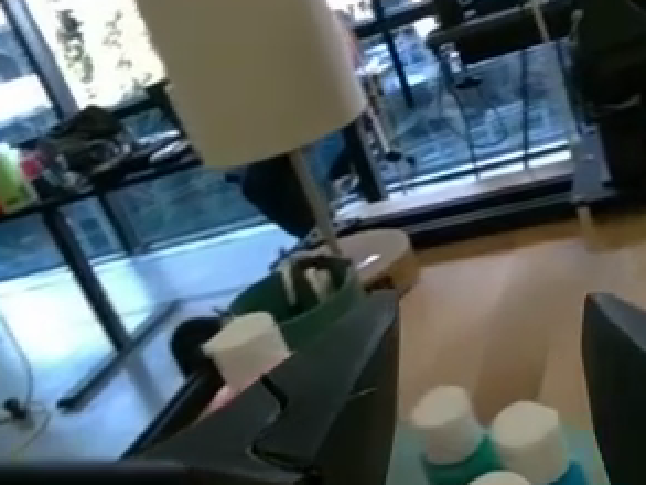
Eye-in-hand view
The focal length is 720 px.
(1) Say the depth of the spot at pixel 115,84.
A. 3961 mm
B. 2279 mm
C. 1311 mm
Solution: A
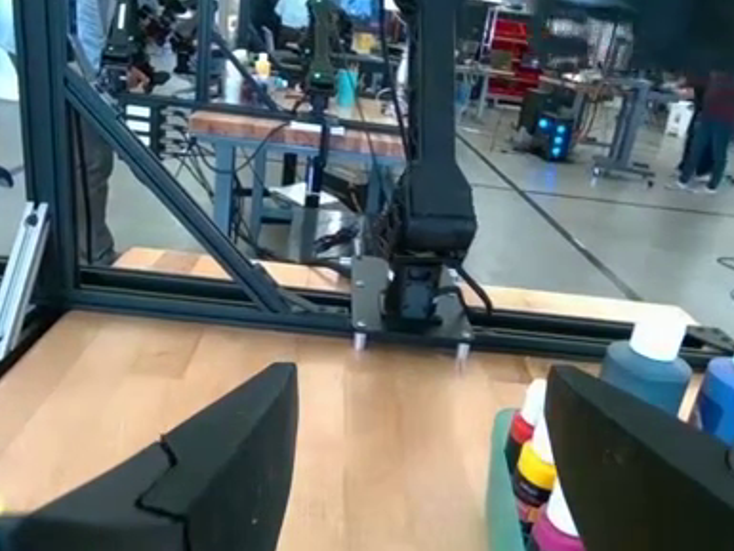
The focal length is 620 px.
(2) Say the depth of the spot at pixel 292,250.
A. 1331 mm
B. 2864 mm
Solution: B
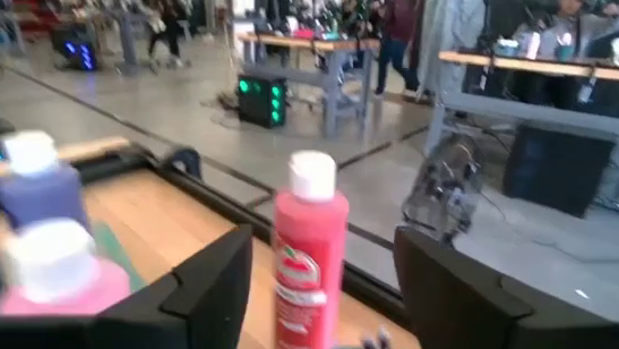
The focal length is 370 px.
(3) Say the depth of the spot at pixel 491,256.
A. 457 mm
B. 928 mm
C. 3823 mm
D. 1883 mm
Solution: D
